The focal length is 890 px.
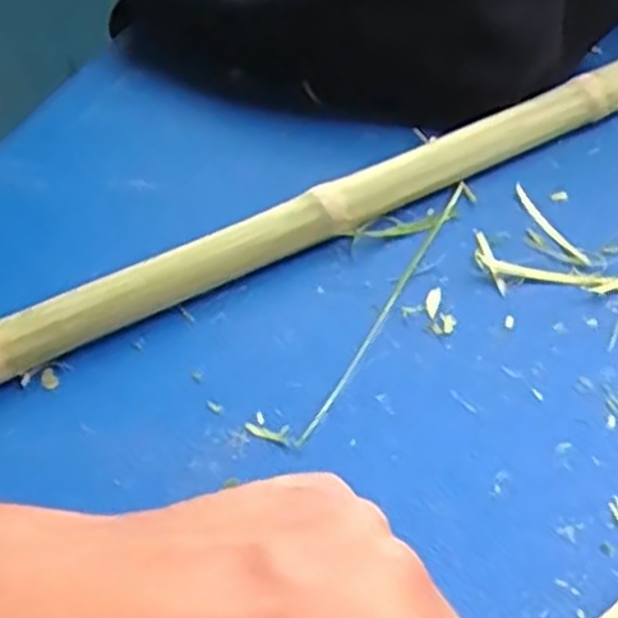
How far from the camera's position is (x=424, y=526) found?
30.1cm

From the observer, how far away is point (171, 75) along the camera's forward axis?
1.626ft

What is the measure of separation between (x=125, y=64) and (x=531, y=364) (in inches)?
11.36

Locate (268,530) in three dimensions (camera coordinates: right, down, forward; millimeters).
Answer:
(-10, 57, 236)

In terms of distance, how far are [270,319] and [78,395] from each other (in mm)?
79

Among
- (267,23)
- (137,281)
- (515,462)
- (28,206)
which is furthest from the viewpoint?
(267,23)

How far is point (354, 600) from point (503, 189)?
9.39 inches

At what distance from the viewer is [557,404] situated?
328mm

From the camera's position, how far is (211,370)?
0.349 meters

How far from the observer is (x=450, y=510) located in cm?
30.5

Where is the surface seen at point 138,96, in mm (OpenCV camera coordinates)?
(-92, -116, 482)

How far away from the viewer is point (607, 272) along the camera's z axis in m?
0.364

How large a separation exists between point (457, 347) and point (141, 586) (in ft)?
0.542

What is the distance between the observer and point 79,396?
350 millimetres

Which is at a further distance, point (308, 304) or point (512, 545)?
point (308, 304)

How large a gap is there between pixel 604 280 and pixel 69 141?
26.3 cm

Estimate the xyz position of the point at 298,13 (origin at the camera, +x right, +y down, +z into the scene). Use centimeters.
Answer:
(-0.6, -15.4, 45.4)

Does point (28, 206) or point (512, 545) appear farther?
point (28, 206)

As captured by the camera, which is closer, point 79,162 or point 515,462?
point 515,462

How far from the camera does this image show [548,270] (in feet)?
1.208

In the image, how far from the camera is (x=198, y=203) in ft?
1.466

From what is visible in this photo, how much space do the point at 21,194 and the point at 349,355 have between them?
0.179 meters

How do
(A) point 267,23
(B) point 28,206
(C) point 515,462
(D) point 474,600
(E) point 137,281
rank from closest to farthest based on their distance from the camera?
(D) point 474,600, (C) point 515,462, (E) point 137,281, (B) point 28,206, (A) point 267,23
